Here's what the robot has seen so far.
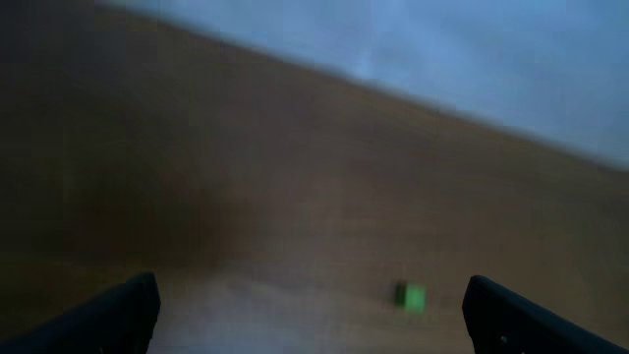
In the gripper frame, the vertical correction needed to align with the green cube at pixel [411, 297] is 10.0 inches down.
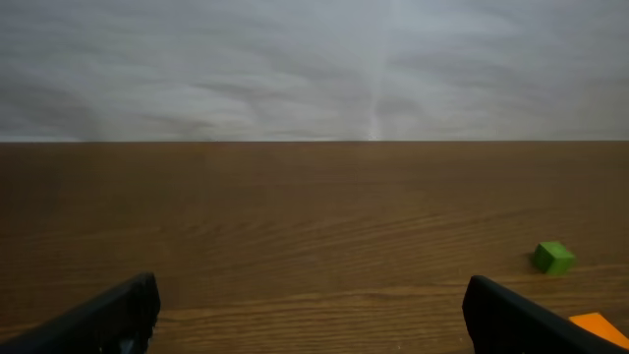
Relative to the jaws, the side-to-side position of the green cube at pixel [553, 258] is 10.4 inches right.
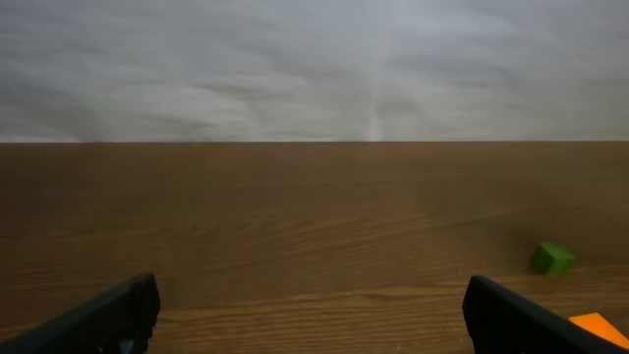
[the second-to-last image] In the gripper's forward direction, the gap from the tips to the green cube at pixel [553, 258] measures 8.8 inches.
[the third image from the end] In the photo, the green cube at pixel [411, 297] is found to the right of the gripper.
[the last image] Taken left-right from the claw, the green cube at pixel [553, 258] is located 10.4 inches right.
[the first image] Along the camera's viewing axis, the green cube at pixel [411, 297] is 16.5 inches out.
